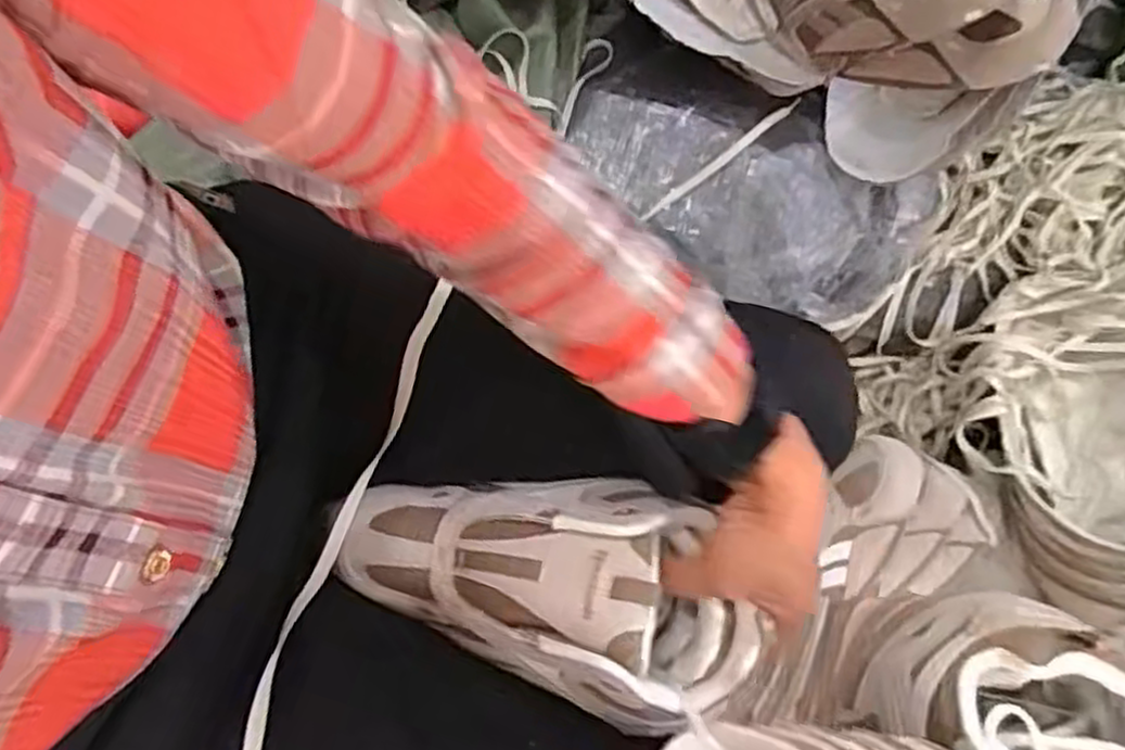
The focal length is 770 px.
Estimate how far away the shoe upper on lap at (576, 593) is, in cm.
42.6
